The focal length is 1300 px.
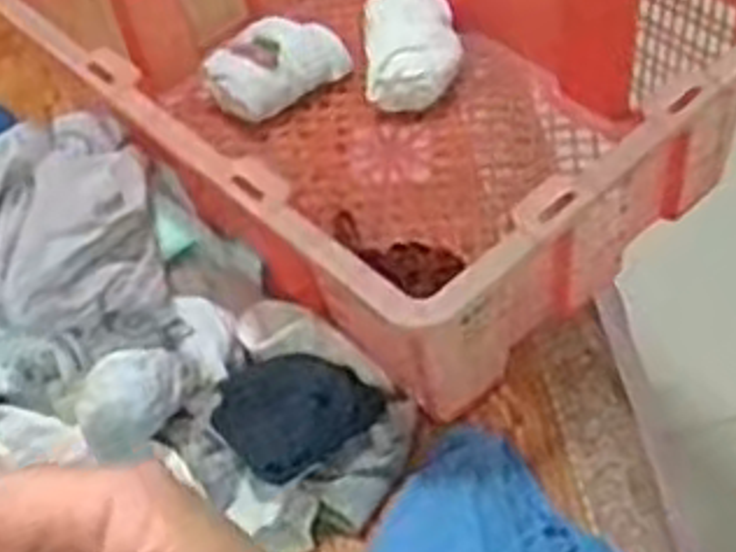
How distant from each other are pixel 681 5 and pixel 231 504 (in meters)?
0.44

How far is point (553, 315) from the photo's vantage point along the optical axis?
2.783 feet

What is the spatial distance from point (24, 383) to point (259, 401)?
175mm

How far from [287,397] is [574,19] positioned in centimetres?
36.8

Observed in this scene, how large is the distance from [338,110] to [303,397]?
315 millimetres

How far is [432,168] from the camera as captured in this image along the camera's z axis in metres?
0.97

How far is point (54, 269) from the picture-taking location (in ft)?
2.56

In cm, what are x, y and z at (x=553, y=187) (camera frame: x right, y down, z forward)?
(10.6, -5.1, 73.9)

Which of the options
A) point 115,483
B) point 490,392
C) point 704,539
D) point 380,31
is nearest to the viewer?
point 115,483

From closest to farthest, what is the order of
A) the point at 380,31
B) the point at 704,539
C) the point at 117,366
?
1. the point at 117,366
2. the point at 380,31
3. the point at 704,539

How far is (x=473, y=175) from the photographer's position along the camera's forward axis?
0.96 meters

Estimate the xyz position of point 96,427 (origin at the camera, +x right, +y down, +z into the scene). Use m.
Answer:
(-0.158, 0.088, 0.762)

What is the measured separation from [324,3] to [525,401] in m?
0.46

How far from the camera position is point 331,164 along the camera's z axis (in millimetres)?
976

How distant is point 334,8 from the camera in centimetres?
113.5

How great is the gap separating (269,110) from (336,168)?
2.90 inches

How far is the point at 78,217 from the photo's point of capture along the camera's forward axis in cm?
80.3

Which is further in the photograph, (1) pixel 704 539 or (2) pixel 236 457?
(1) pixel 704 539

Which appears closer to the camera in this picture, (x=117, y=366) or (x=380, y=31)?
(x=117, y=366)

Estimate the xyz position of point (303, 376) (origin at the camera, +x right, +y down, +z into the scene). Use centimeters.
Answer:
(-3.8, 5.9, 76.7)

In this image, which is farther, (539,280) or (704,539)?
(704,539)

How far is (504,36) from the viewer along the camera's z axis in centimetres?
100.7

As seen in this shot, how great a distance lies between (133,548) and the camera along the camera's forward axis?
0.36m
